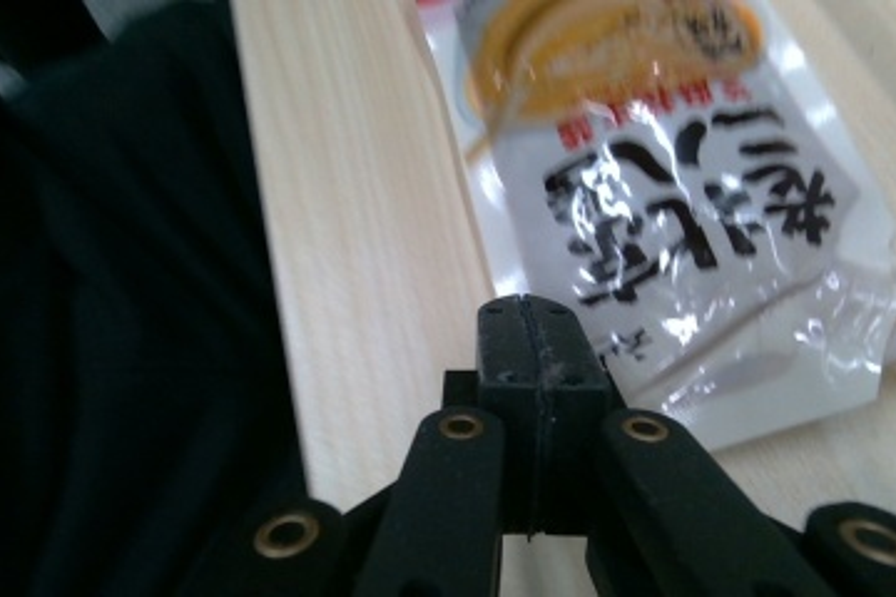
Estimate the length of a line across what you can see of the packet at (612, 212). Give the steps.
Real size: about 9.0 cm
Edges: (483, 248), (850, 146)
Size in pixels = sqrt((850 - 483)^2 + (248 - 146)^2) = 381 px
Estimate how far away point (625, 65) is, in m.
0.125
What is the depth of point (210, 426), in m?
0.199
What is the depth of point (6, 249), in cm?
19.1
